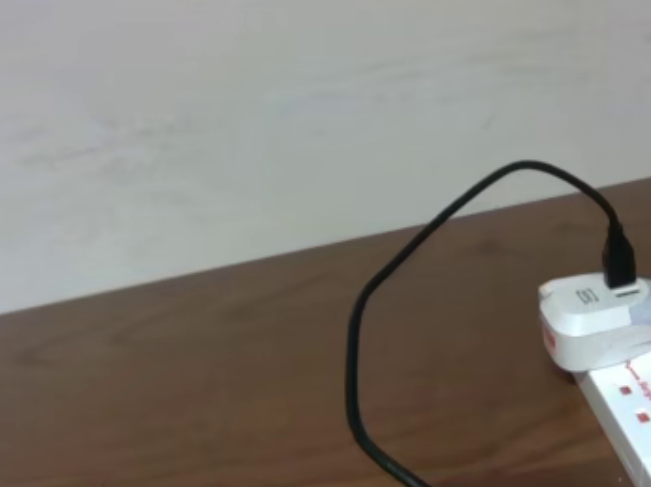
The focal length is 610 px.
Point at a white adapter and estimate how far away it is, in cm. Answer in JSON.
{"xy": [606, 324], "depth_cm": 32.4}
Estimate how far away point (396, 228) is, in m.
0.605
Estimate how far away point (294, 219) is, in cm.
59.2
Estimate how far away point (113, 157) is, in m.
0.549
